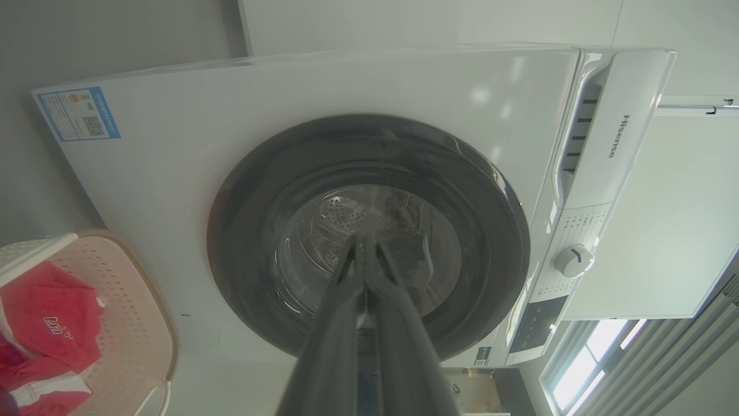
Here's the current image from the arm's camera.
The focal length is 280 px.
Check whether the surface at (612, 130) lies at a greater depth than the surface at (365, 14). Return a boolean. False
the depth at the surface at (144, 372)? 0.442 meters
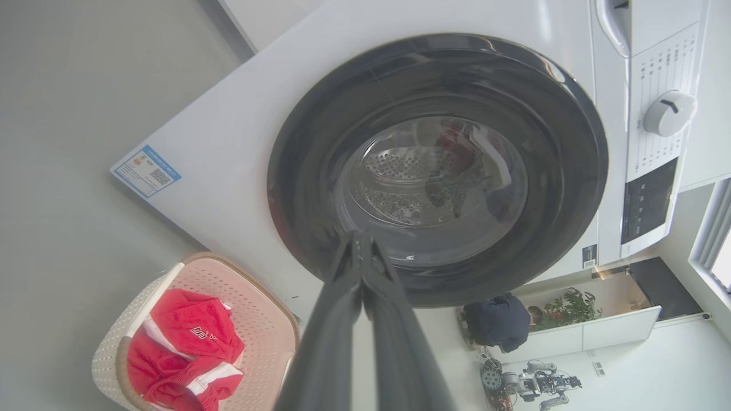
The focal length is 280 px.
Check whether the surface at (144, 121) lies at a greater depth than the surface at (557, 221). Return a boolean. True
the depth at the surface at (302, 275)? 0.601 meters
